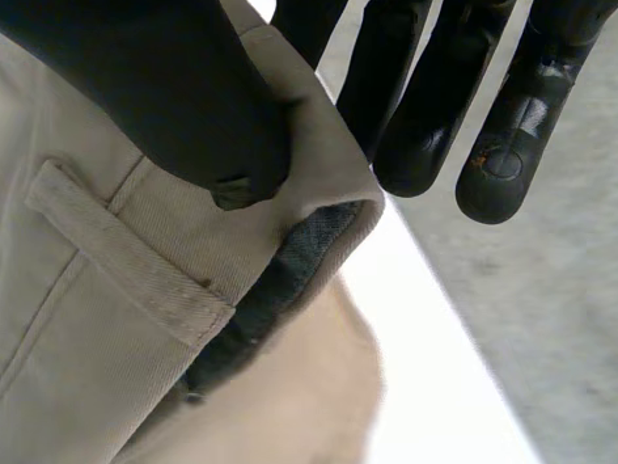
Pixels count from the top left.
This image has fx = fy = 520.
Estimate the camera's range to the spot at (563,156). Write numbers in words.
six hundred fifty-seven millimetres
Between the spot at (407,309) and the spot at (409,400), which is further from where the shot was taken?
the spot at (407,309)
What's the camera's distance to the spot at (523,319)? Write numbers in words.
six hundred ninety-five millimetres
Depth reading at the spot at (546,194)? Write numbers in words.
six hundred seventy-one millimetres
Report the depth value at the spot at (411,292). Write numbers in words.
six hundred fifty-five millimetres
